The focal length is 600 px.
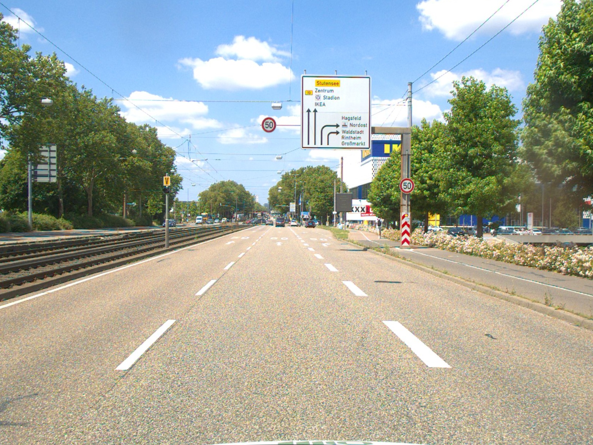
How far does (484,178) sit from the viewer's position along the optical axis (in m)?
27.9

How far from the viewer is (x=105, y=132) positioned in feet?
230

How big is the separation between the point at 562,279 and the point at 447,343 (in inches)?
351

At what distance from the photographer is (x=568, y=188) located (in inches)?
726

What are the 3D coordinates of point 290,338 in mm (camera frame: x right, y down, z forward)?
(-78, 1468, 7963)

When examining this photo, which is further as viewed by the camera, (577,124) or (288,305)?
(577,124)

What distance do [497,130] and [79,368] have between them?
2511 centimetres

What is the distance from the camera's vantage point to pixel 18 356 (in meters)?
6.82

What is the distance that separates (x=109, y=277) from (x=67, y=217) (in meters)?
58.2

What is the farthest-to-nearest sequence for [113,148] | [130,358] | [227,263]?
[113,148] > [227,263] > [130,358]

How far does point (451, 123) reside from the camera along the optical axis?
28247 millimetres

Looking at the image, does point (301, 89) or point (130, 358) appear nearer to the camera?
point (130, 358)

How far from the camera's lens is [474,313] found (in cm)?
1054

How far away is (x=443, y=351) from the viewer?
730 centimetres

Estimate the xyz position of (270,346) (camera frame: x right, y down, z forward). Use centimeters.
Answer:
(-33, 146, 737)

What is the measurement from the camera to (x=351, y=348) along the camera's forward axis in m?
7.45

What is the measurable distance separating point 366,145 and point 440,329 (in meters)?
21.6

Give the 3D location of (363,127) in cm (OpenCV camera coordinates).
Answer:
(333, -449, 2979)

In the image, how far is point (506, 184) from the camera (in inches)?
1081

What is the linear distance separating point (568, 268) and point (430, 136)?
23.2 metres

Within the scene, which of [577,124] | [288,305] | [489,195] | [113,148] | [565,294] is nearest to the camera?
[288,305]

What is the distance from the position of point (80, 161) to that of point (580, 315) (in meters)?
64.1

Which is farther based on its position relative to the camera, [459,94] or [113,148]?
[113,148]
